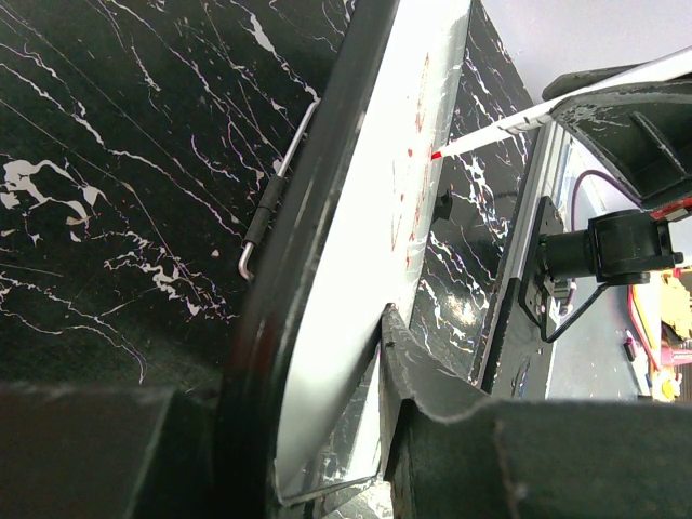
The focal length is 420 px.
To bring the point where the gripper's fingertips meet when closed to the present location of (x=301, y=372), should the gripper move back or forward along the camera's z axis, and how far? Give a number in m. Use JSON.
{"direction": "back", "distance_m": 0.074}

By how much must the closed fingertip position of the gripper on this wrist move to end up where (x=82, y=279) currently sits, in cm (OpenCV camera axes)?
(-13.1, -1.1, 6.0)

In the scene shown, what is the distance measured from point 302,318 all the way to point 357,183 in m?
0.034

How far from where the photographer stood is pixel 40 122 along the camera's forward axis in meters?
0.206

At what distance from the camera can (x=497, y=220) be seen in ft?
1.733

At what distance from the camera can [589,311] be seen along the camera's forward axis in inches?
27.66

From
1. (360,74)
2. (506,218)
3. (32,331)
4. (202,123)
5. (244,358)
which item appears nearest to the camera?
(244,358)

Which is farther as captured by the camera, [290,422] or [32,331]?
[32,331]

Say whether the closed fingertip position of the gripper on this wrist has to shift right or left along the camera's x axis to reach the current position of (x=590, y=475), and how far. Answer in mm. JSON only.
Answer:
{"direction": "right", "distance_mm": 20}

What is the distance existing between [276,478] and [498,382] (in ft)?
1.515

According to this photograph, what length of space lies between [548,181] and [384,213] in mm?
619

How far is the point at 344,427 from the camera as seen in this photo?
114mm

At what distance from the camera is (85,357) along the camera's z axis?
0.677 ft

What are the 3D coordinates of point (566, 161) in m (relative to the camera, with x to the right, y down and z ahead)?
(0.377, -0.176, 0.721)

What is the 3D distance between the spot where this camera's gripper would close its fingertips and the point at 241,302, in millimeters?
137

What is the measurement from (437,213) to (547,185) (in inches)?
12.28

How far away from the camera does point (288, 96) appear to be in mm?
318

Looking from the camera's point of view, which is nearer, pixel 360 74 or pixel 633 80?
pixel 360 74

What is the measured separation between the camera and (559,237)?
563mm

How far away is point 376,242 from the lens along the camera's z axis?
0.390ft

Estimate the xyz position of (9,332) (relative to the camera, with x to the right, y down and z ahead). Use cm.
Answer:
(-15.2, 3.1, 18.8)

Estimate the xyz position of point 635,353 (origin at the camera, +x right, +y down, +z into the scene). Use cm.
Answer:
(57.6, 18.0, 83.5)

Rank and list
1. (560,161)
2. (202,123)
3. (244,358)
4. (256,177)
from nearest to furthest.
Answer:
1. (244,358)
2. (202,123)
3. (256,177)
4. (560,161)

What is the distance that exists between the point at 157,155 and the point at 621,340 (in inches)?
34.38

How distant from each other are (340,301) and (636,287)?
3.160ft

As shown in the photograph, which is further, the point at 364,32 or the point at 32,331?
the point at 32,331

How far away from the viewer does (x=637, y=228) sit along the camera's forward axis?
487 millimetres
